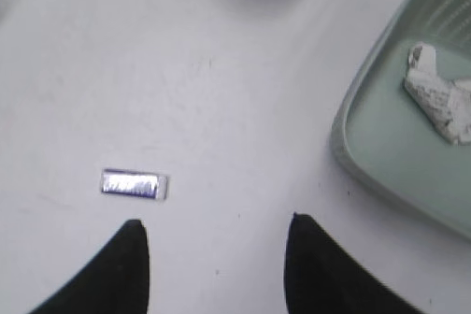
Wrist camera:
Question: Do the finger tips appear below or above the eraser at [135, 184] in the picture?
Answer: below

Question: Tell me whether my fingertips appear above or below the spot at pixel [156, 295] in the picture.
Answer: above

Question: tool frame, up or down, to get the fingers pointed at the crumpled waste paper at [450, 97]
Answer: down

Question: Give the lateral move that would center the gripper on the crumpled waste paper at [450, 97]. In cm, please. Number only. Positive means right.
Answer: +17.3

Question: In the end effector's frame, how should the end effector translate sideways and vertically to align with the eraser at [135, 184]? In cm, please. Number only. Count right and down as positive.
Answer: [-6.1, +9.5]

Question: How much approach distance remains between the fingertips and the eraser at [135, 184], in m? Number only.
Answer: 0.224

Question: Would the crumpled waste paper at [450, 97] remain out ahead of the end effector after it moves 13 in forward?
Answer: no

